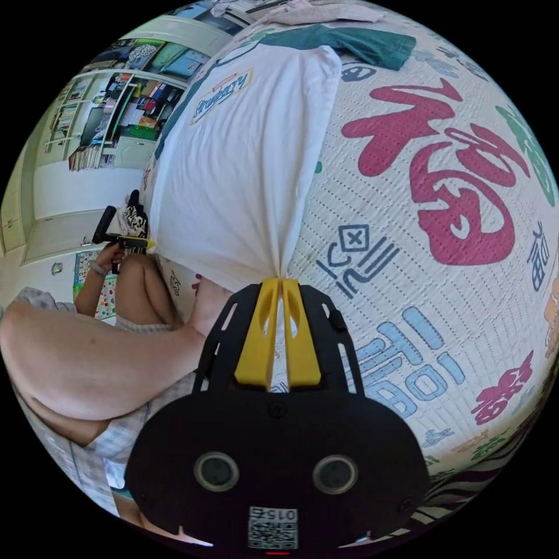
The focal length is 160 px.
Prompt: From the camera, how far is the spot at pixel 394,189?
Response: 0.096 m.

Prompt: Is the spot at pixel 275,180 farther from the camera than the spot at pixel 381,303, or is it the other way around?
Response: The spot at pixel 275,180.

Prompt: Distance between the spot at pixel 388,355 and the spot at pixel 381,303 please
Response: 0.052 m.

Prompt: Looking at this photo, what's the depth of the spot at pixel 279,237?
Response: 0.164 m.

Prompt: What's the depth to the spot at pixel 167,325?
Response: 0.377 m.

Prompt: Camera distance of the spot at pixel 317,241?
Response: 0.144 m.

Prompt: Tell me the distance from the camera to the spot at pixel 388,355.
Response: 0.123 m.

